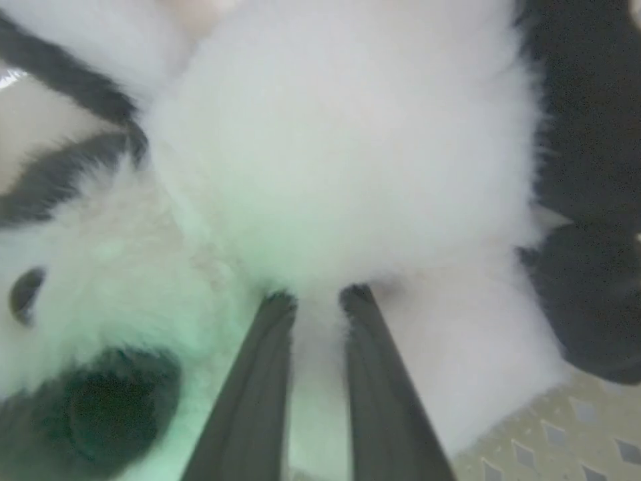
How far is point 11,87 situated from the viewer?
0.134m

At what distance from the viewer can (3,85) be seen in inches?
5.26

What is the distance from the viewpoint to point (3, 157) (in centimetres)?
14.2

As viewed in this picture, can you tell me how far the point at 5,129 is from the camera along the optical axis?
138 millimetres
